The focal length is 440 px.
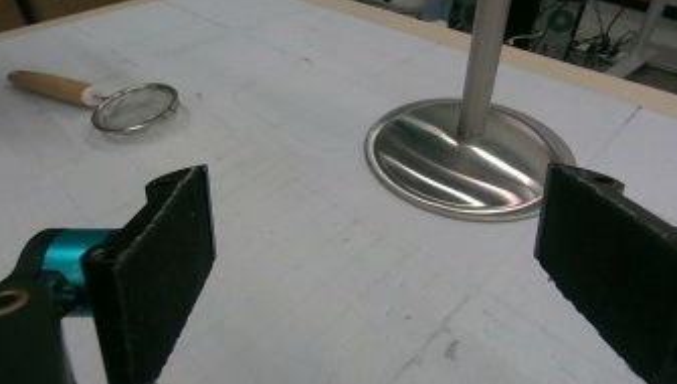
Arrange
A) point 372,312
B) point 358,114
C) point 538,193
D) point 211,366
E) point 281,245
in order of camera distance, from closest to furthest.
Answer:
point 211,366 → point 372,312 → point 281,245 → point 538,193 → point 358,114

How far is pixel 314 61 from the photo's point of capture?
0.448m

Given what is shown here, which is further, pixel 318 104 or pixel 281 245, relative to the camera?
pixel 318 104

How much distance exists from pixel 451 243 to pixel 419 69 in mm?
228

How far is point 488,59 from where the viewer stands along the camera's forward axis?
0.271 meters

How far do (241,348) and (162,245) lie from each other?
0.149m

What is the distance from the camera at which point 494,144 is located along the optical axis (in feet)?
1.025

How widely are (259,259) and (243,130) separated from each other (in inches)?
5.47

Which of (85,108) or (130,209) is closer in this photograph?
(130,209)

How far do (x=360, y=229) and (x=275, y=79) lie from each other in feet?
0.702

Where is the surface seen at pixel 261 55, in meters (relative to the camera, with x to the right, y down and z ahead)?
(-0.083, -0.147, 0.464)

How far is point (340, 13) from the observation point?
0.558 meters

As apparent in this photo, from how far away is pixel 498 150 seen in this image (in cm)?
30.8

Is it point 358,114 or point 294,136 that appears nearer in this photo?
point 294,136

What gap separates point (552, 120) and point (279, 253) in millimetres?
246

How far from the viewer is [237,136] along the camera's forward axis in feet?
1.135

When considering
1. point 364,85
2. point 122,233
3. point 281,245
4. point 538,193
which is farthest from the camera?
point 364,85

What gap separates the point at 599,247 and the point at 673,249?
17 mm

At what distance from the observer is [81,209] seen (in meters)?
0.285

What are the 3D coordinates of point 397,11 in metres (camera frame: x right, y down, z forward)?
(0.325, -1.008, 2.409)

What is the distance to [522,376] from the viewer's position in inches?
7.77

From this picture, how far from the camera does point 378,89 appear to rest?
399 mm

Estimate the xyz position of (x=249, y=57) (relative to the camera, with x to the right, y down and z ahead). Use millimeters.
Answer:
(-95, -144, 462)
